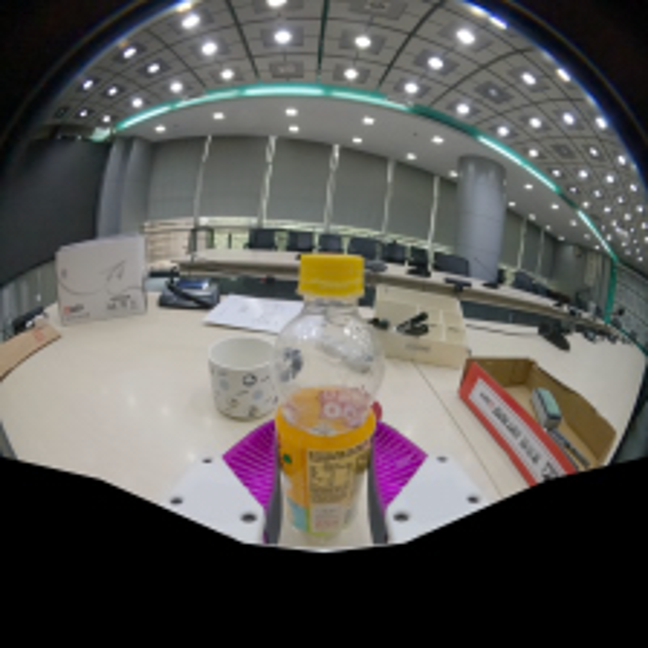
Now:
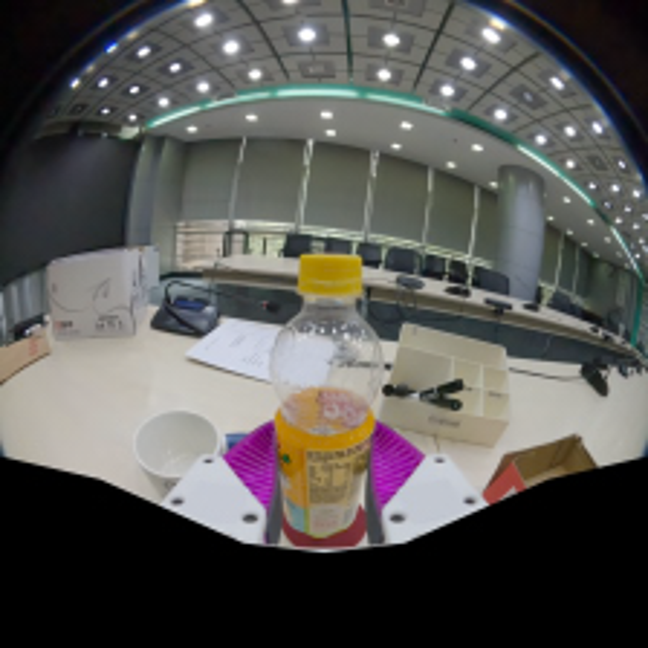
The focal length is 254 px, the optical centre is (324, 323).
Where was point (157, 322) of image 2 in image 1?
[164, 300]
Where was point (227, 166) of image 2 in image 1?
[192, 164]
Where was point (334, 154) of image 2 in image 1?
[296, 150]
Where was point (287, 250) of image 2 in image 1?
[253, 243]
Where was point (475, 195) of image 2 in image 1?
[435, 184]
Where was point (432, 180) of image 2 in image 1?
[392, 172]
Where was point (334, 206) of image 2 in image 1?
[295, 200]
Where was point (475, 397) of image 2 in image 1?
[439, 331]
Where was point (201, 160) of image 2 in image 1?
[166, 159]
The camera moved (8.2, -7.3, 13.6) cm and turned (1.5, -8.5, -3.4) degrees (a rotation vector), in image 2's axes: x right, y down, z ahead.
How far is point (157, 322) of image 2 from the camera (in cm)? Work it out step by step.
Match in image 1: (164, 300)
Lens distortion: too large to triangulate
Depth ~ 59.3 cm
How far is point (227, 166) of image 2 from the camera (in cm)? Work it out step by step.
Match in image 1: (192, 164)
Lens distortion: too large to triangulate
Depth ~ 431.1 cm
